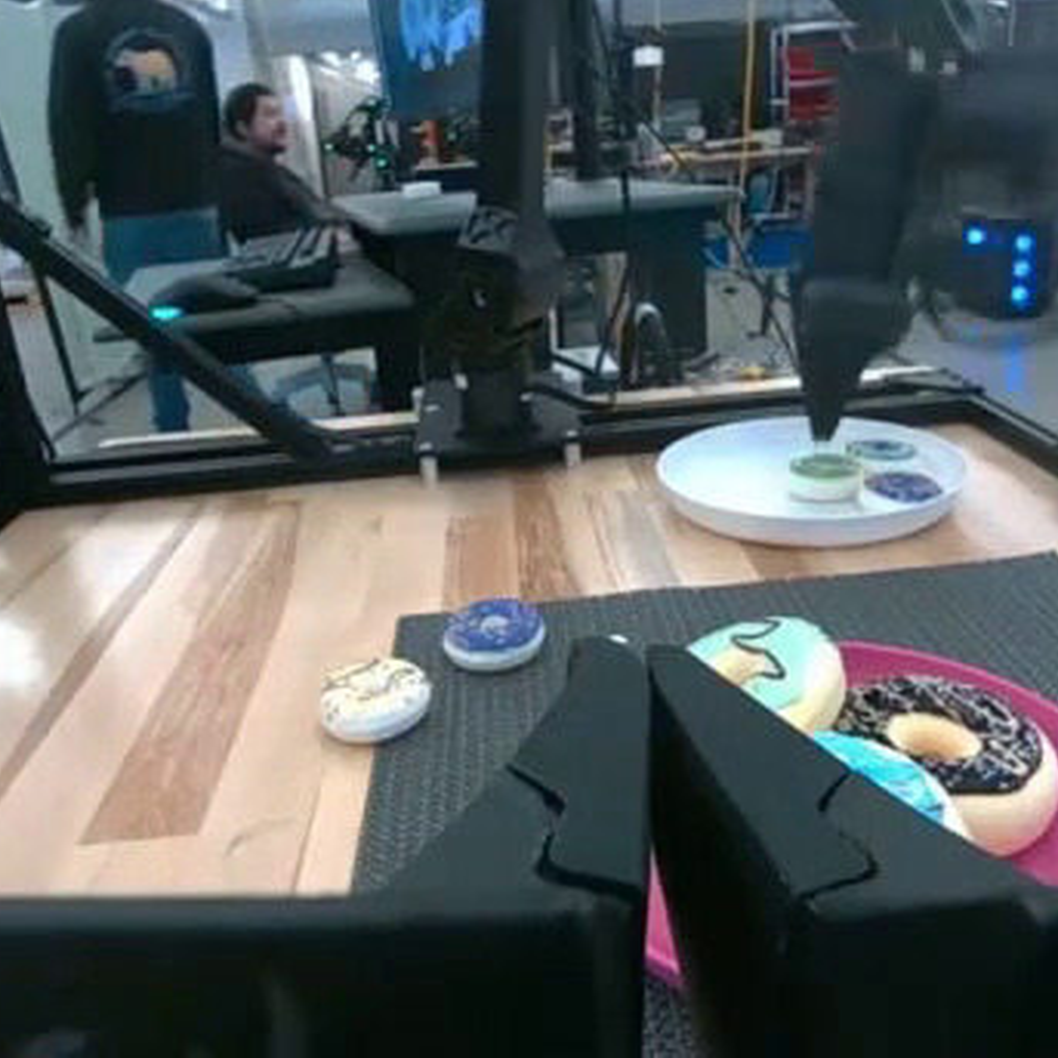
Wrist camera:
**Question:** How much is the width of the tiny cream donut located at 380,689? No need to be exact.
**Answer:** About 2 inches.

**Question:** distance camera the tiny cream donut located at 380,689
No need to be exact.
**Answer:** 17 inches, roughly.

